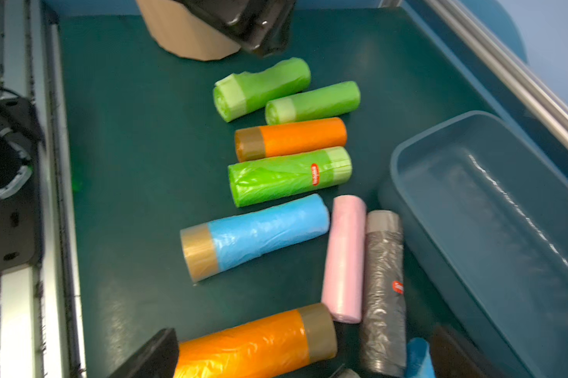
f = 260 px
Drawing a vertical line through the grey roll at 385,308, how many of the bright green roll at 274,178 and the grey roll at 385,308 lie strictly to its left in the picture: none or one?
Answer:
one
If each half of the frame held a separate inventory, which half's inventory, right or left, would be missing the grey roll at 385,308?
Answer:
left
Would the bright green roll at 274,178 have a bigger row number than the grey roll at 385,308 in an image array where row 0 is the top?
Answer:
no
